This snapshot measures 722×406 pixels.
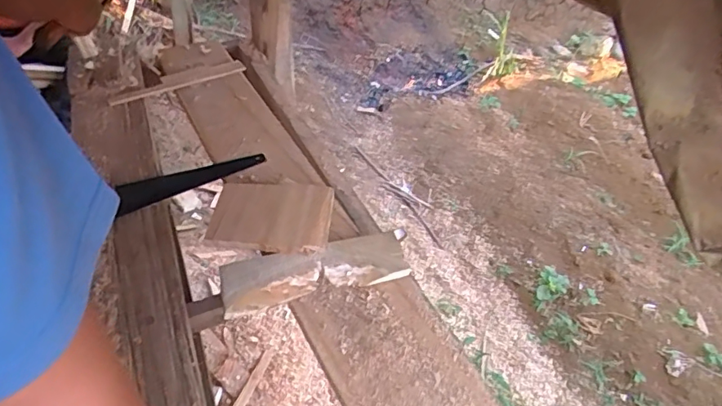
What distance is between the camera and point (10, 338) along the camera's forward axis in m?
0.24

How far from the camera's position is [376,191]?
2.62m

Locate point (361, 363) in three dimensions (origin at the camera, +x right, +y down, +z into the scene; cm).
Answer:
(0.1, 22.5, 71.6)

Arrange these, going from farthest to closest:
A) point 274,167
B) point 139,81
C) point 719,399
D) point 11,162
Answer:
point 719,399 > point 139,81 > point 274,167 > point 11,162

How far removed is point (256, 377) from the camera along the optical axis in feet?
4.47

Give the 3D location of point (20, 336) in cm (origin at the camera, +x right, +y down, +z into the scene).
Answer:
(-16.0, 6.3, 24.1)

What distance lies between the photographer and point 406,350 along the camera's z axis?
734mm

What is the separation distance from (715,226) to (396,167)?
223.7 cm

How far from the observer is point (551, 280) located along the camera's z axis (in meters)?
2.29

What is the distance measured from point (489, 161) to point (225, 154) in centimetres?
192.8

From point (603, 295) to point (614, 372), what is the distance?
1.078 ft

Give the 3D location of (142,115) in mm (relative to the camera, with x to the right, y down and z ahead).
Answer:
(-487, -195, 1143)

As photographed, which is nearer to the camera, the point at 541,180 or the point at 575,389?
the point at 575,389

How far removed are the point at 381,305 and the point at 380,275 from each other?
48mm

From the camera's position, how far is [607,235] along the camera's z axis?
249.9 centimetres

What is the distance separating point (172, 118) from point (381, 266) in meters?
1.82

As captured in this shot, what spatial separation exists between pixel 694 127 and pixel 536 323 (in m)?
1.92

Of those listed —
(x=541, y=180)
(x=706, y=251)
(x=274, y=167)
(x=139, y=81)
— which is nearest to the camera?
(x=706, y=251)

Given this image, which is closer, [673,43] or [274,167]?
[673,43]

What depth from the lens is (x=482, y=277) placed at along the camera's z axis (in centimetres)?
236.0

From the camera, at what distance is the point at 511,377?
2110 mm

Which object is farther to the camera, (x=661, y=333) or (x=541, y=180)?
(x=541, y=180)

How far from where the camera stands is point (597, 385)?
6.872ft
